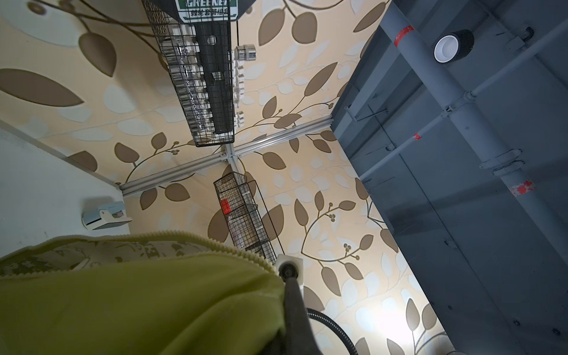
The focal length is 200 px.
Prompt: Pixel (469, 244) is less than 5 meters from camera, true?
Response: yes

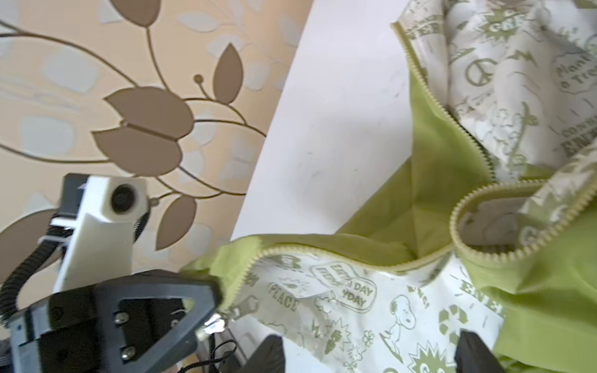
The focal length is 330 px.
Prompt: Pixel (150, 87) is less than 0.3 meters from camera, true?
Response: no

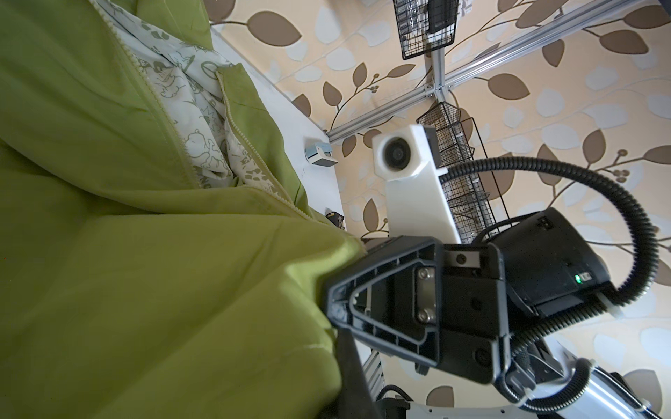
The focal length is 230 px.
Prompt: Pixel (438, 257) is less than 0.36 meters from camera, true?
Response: yes

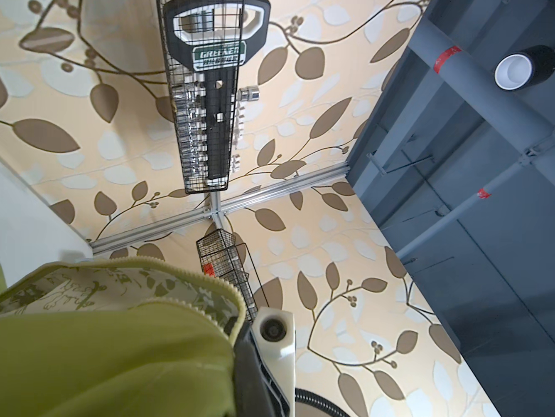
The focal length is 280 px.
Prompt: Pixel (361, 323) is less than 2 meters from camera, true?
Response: yes

